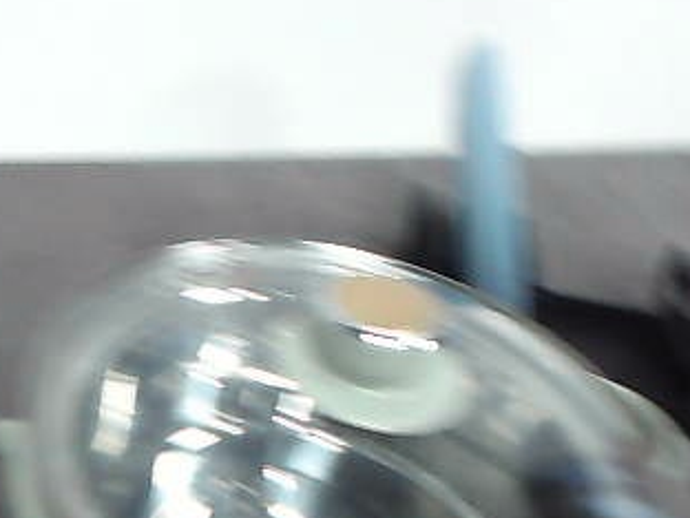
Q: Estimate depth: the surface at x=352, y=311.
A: 349 mm
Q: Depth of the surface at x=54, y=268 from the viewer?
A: 678 mm
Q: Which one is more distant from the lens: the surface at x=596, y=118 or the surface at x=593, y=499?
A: the surface at x=596, y=118
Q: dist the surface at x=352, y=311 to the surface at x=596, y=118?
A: 750 mm
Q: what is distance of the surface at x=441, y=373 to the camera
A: 351 mm
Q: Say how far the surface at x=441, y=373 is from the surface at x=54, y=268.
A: 403 mm
